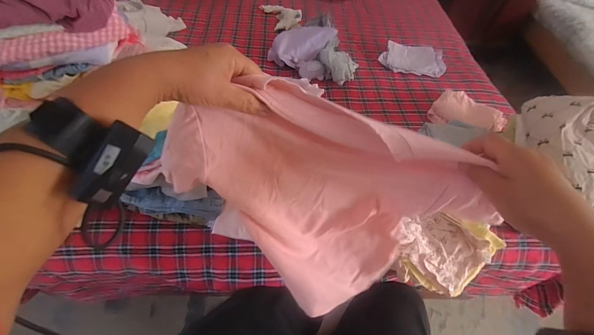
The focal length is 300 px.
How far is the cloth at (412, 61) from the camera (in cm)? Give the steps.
Opposite edges: (379, 55), (446, 67)
True size ≈ 22.7 cm
Size in the image = √((446 − 379)² + (67 − 55)²) = 68 px
Distance from the camera = focal length × true size / size in the image = 300 × 22.7 / 68 = 100.1 cm
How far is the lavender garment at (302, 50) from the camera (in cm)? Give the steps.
Opposite edges: (270, 61), (330, 27)
True size ≈ 21.8 cm
Size in the image = √((330 − 270)² + (61 − 27)²) = 69 px
Distance from the camera = focal length × true size / size in the image = 300 × 21.8 / 69 = 94.8 cm
